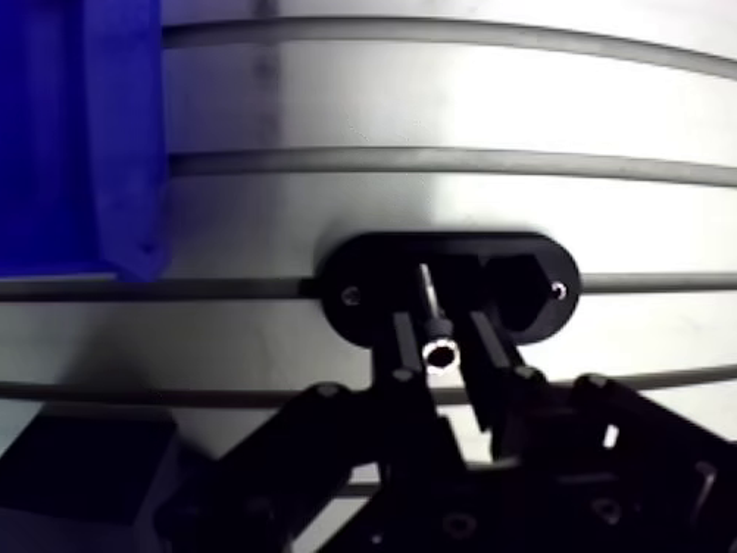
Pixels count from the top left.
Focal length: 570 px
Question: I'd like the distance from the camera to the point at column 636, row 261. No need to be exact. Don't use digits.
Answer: Twenty-three centimetres

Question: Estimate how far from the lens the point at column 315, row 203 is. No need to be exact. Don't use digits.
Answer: Twenty-one centimetres

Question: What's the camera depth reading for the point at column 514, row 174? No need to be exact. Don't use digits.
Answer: Twenty-two centimetres

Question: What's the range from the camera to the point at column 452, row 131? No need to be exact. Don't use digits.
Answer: Twenty-one centimetres

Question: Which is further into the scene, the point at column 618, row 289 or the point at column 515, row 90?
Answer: The point at column 618, row 289

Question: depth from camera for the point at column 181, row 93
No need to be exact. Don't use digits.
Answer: Twenty centimetres

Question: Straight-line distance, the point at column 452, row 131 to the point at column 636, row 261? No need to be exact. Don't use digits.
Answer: Ten centimetres

